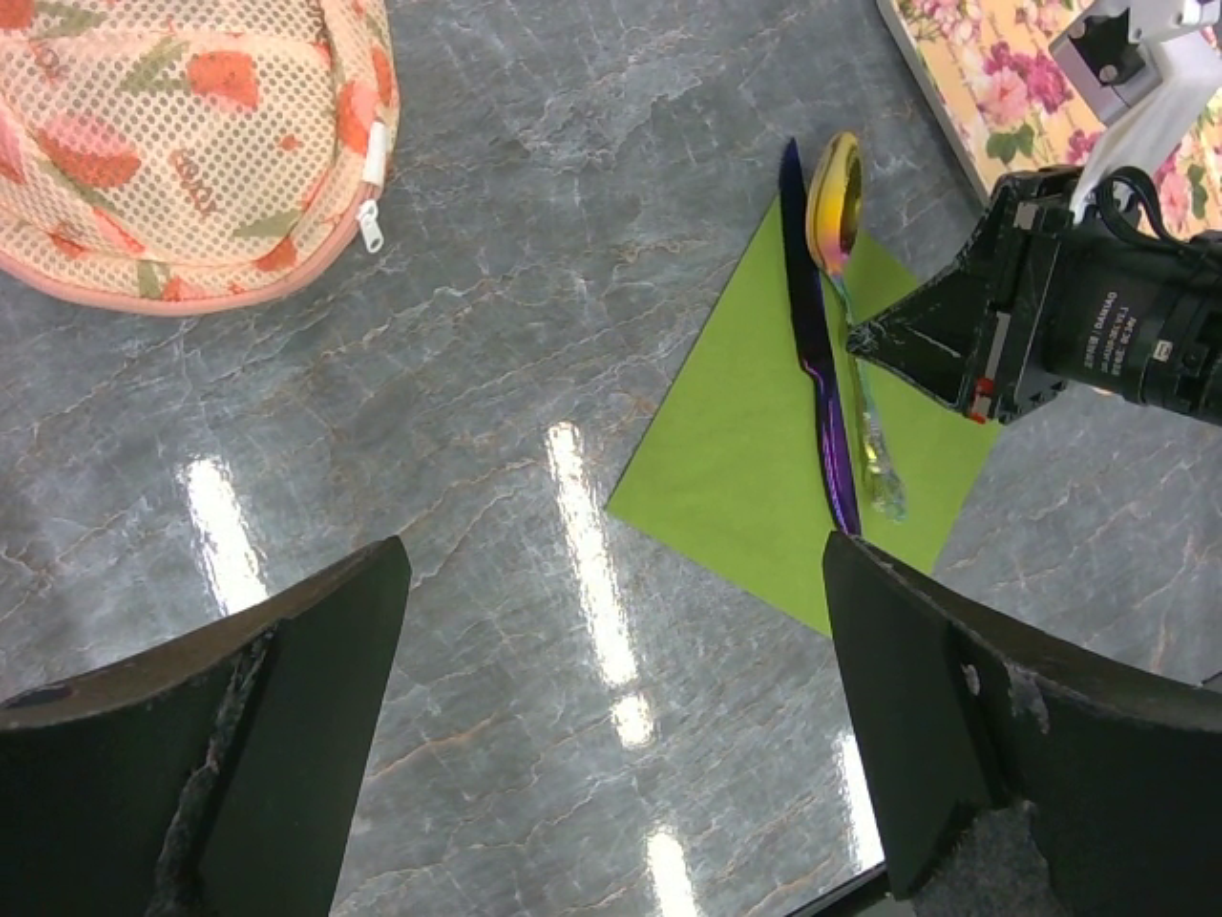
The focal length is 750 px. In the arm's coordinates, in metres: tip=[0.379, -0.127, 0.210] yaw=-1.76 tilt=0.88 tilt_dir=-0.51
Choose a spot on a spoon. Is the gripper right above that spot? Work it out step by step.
Spoon: at (833, 211)
Spot straight below the gripper: (458, 479)
Error right in the image ≈ 0.179 m
Error up in the image ≈ 0.127 m
Image right, in the arm's axes = (cos(yaw), sin(yaw)) = (cos(-1.76), sin(-1.76)) = (-0.188, -0.982)
Image up, in the arm's axes = (-sin(yaw), cos(yaw)) = (0.982, -0.188)
Move = error right · image right + error up · image up = 0.179 · (-0.188, -0.982) + 0.127 · (0.982, -0.188) = (0.091, -0.200) m
Goal = tip + move = (0.379, -0.127) + (0.091, -0.200) = (0.470, -0.327) m
Length of the move = √(0.091² + (-0.200)²) = 0.220 m
Lined up (within 0.02 m)? 0.220 ≥ 0.02, so no
